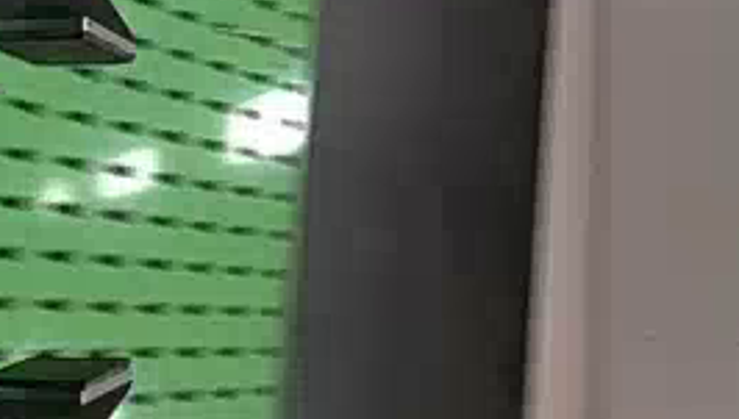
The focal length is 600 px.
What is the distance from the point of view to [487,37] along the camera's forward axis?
1139 millimetres

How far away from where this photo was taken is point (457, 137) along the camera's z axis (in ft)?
3.559

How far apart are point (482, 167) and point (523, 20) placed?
1.094 feet

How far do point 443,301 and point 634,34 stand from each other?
83.0 centimetres

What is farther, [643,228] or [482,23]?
[643,228]

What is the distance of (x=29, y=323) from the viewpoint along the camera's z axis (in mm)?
612

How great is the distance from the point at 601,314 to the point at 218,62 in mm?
1027

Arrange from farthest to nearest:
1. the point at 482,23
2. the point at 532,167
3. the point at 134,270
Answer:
the point at 532,167 > the point at 482,23 > the point at 134,270

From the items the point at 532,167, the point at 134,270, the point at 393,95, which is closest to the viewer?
the point at 134,270

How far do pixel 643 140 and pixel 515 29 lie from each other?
16.24 inches

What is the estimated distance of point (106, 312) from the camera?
2.159 feet

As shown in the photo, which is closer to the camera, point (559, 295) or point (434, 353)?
point (434, 353)

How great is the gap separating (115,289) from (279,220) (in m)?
0.216

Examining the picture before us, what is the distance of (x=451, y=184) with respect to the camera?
42.16 inches

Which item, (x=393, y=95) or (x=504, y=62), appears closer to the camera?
(x=393, y=95)

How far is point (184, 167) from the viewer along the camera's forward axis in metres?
0.716

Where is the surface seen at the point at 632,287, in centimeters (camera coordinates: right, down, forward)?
(58.2, 17.2, 130.4)

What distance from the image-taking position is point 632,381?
1272 millimetres

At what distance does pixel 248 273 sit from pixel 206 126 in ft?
0.617

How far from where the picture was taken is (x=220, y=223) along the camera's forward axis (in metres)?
0.739

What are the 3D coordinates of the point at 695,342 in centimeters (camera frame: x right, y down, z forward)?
(65.8, 26.9, 117.6)

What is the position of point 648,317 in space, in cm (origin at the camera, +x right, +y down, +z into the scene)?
(60.1, 23.3, 126.3)

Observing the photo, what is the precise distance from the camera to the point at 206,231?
2.400ft
